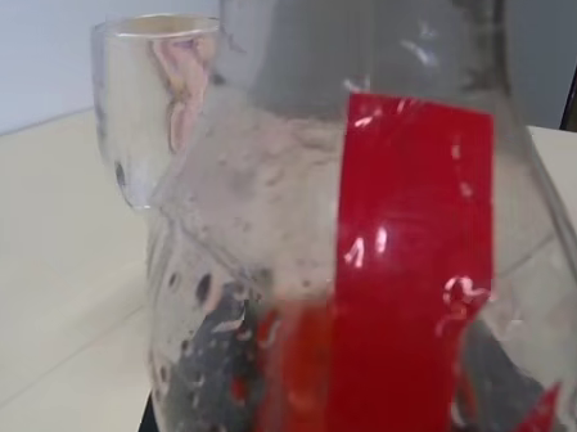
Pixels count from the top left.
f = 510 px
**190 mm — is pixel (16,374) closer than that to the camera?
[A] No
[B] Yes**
A

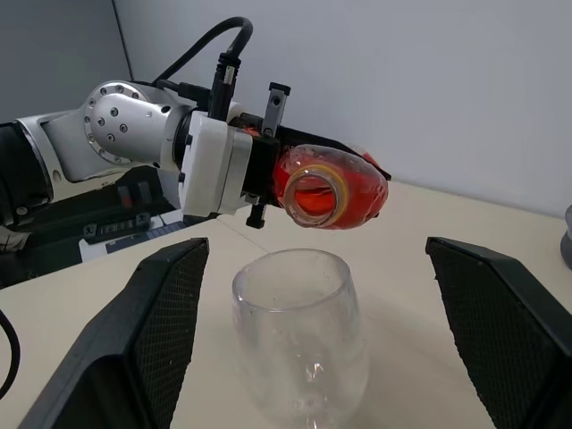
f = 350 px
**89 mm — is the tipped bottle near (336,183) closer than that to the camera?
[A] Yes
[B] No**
B

